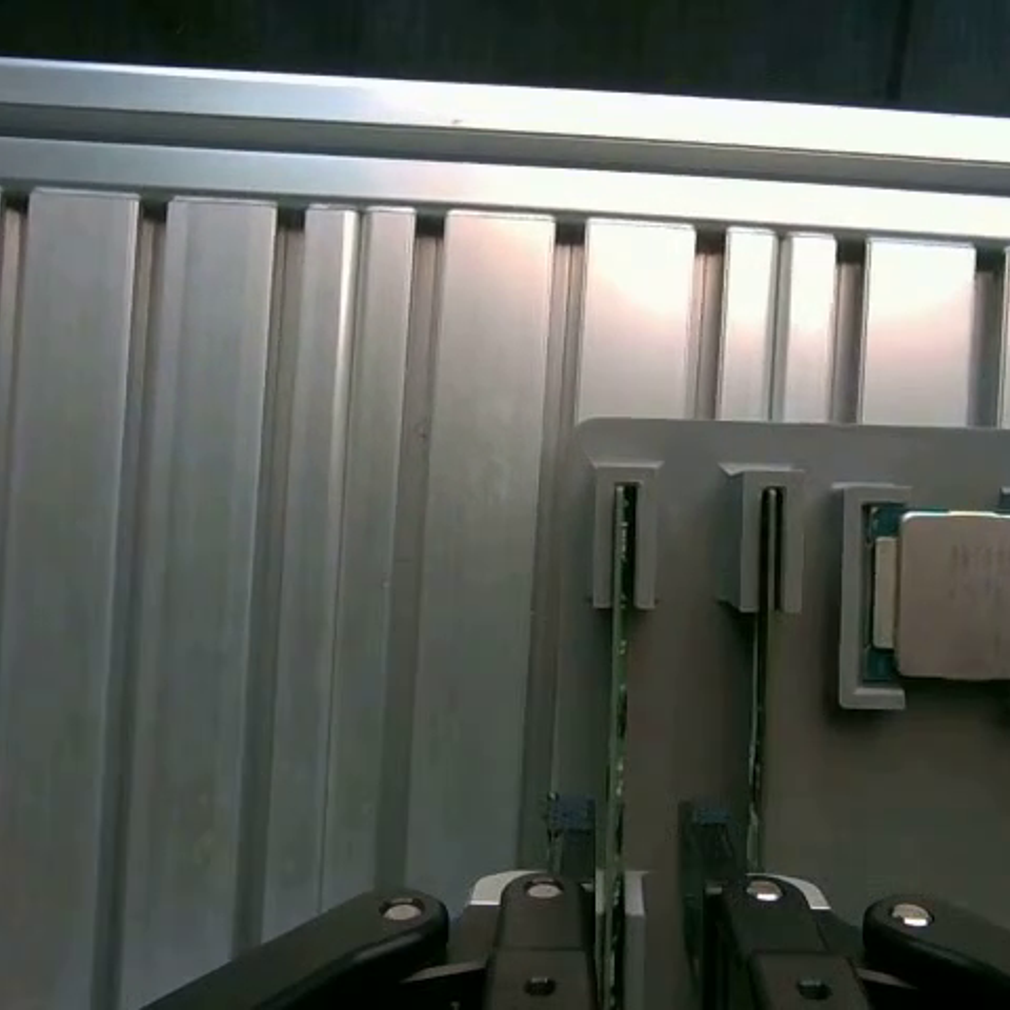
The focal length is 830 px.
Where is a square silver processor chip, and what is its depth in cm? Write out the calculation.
Pixel: (968, 567)
Opposite edges: (967, 680), (974, 512)
Size in the image = sqrt((974 - 967)**2 + (680 - 512)**2) = 168 px
Actual size ~ 4.3 cm
Depth = focal length * actual size / size in the image = 830 * 4.3 / 168 = 21.2 cm
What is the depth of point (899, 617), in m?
0.21
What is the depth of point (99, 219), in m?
0.23
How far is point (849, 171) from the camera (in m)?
0.24
